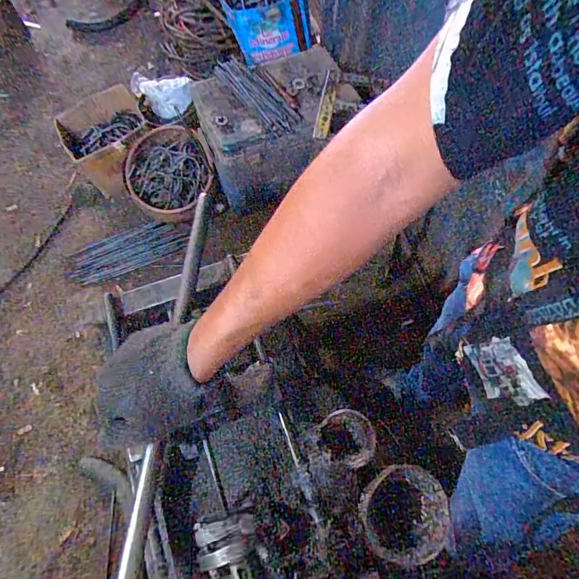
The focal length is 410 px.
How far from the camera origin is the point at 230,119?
126.0 cm

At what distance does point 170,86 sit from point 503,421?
1.607 m

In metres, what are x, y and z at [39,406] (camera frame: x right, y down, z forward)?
(-0.779, 0.366, 1.264)

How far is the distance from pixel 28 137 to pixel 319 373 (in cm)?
172.9

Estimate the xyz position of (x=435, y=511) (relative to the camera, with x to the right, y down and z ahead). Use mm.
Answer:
(199, 301, 551)

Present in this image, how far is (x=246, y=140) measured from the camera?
4.057ft

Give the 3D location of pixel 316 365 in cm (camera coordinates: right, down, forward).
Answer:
(4.1, 11.5, 61.7)

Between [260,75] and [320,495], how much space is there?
4.116 ft

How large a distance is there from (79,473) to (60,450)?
92 mm

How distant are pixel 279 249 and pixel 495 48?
17.3 cm

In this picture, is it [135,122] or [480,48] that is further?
[135,122]

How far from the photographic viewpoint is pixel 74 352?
135.1 cm

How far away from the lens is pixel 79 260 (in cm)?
148.7

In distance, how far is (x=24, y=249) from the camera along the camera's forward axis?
4.928 feet

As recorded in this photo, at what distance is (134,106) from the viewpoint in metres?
1.660

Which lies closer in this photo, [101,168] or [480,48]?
[480,48]

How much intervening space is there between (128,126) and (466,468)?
1532 mm

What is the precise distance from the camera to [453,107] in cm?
21.9

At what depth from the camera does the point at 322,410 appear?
2.024 ft

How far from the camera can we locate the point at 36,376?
129.0 centimetres

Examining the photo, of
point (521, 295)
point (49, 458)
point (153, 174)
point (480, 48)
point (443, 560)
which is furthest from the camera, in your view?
point (153, 174)

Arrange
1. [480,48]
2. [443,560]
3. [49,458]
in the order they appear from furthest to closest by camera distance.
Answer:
1. [49,458]
2. [443,560]
3. [480,48]
